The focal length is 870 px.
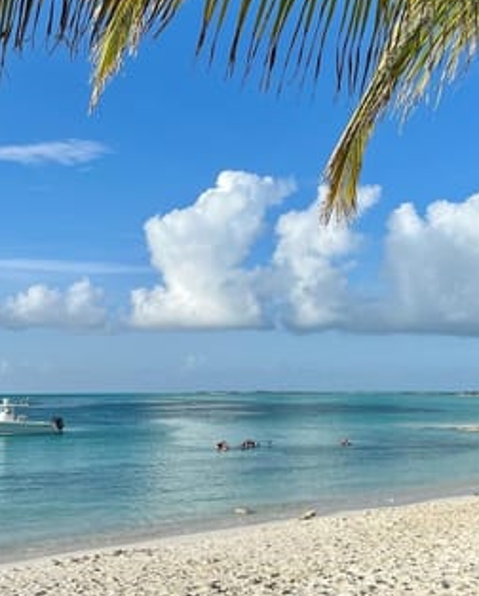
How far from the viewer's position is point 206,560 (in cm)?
1281

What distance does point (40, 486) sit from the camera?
2565 centimetres

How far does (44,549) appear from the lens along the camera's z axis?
603 inches

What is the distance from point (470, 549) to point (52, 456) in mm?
26657

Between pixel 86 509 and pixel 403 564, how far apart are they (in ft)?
36.6

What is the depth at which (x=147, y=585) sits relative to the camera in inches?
416

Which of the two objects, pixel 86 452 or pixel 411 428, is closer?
pixel 86 452

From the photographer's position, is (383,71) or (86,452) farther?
(86,452)

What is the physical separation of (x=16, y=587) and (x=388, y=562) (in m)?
4.84

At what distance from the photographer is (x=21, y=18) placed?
97.4 inches

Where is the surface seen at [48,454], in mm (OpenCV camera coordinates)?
(-8293, 6805, 37657)

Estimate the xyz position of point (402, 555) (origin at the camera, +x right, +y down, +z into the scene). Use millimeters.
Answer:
(2315, 3674, 12459)

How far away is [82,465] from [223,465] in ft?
17.3

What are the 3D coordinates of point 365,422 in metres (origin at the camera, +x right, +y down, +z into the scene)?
(10.96, 10.82, 75.80)

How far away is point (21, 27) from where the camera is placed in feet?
8.12

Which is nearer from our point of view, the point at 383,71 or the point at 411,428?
the point at 383,71

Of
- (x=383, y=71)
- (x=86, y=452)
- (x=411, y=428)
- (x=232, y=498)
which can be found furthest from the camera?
(x=411, y=428)

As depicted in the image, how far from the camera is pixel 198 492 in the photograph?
24.3 m

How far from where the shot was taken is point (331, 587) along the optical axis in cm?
952

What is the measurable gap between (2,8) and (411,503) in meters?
20.5

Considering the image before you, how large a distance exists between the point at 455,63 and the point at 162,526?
1545 centimetres

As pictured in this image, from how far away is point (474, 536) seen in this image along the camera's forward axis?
571 inches

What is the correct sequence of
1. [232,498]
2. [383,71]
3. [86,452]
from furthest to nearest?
[86,452] → [232,498] → [383,71]
